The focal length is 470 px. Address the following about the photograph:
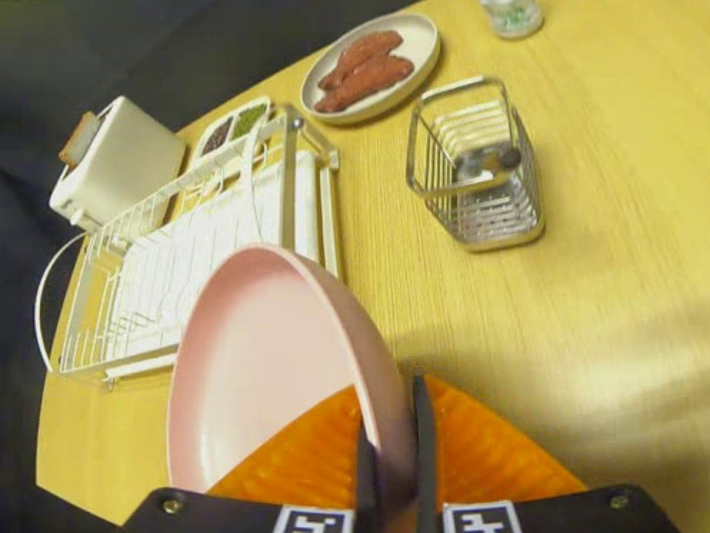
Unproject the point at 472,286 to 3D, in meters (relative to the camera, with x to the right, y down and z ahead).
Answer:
(0.084, 0.018, 0.332)

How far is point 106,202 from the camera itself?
0.58 meters

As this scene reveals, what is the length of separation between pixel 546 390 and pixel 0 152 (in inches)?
45.57

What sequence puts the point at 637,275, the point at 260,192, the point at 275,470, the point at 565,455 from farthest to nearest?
the point at 260,192 > the point at 637,275 > the point at 565,455 > the point at 275,470

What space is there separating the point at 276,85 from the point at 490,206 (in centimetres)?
52.3

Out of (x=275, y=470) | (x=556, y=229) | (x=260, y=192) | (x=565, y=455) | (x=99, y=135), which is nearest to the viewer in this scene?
(x=275, y=470)

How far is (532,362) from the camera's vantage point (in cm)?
27.5

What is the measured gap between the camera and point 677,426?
19.7 centimetres

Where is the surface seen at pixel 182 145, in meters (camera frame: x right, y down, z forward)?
(-0.297, -0.224, 0.730)

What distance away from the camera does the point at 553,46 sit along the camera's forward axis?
1.309 feet

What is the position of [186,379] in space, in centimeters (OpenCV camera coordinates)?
(-10.1, 8.0, 26.3)

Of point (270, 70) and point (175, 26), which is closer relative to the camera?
point (175, 26)

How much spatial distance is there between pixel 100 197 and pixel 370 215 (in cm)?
39.2

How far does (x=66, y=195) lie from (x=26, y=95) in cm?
42.0

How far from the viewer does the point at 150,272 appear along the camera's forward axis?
0.59 m

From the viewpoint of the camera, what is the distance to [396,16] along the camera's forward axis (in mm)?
537

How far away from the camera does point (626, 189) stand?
288 mm

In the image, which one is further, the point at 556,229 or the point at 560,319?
the point at 556,229

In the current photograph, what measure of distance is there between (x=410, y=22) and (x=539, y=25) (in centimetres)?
18.5

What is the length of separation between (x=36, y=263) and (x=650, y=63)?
1.19 meters

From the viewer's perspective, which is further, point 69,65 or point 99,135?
point 69,65

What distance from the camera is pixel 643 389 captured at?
0.725 ft

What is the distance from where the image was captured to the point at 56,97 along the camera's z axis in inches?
28.69
